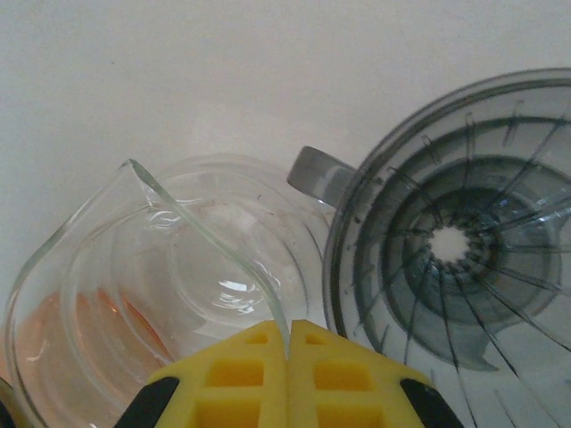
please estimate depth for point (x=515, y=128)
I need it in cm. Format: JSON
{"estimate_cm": 9.4}
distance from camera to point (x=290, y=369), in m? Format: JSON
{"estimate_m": 0.066}
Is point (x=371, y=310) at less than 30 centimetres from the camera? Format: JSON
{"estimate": true}
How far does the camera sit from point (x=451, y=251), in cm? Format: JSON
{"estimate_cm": 16.4}
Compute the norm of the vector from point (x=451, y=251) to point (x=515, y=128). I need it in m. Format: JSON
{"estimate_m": 0.083}
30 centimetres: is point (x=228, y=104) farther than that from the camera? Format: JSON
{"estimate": false}
